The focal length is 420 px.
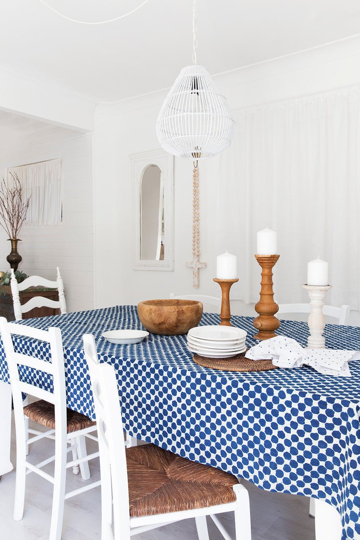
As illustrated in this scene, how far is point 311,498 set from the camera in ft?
5.99

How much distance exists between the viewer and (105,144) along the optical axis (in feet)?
14.3

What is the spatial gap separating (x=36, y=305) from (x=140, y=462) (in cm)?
161

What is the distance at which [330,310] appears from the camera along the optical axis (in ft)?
7.48

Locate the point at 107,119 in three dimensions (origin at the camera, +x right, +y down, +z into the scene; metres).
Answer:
(-0.75, -1.57, 4.34)

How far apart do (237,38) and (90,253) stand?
243 centimetres

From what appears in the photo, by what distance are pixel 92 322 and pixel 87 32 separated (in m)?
2.00

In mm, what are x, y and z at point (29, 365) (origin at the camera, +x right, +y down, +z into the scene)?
(-603, 382, 1676)

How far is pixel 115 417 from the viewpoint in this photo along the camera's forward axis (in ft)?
3.60

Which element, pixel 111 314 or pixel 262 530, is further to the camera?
pixel 111 314

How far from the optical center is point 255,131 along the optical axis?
3.41 m

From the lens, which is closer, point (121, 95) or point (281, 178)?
point (281, 178)

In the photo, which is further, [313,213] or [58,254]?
[58,254]

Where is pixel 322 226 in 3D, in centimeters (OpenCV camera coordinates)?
(106, -32, 310)

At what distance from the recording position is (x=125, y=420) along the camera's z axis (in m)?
1.48

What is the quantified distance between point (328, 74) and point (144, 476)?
2.99m

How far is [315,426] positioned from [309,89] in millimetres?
2798

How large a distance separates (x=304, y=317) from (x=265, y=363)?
2.02 m

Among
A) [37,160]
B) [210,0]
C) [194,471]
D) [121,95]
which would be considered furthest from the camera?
[37,160]

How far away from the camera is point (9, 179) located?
530 cm

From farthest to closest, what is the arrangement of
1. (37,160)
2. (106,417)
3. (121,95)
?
(37,160) > (121,95) > (106,417)

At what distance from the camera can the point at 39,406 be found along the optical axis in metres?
1.98

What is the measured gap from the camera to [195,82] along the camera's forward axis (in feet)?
6.74
